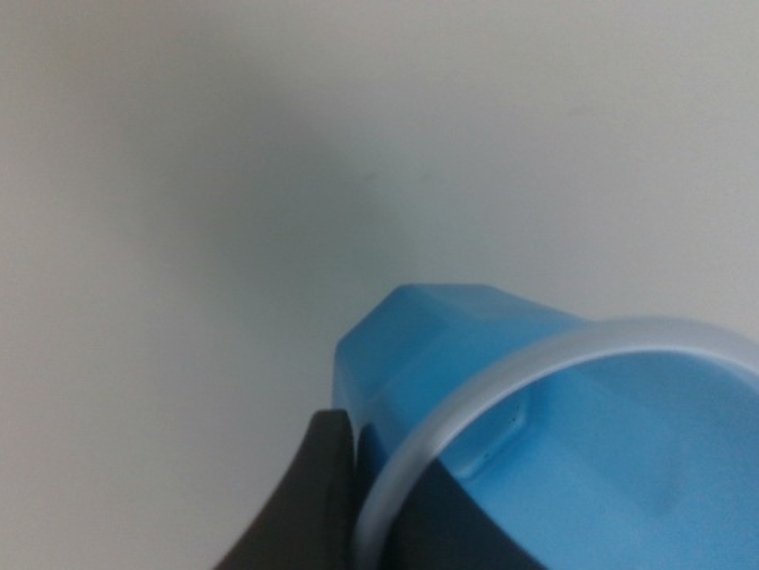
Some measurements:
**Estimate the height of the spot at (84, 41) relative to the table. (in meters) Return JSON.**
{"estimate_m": 0.000}

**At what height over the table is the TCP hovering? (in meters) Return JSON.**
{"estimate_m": 0.072}

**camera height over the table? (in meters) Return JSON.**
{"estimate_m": 0.185}

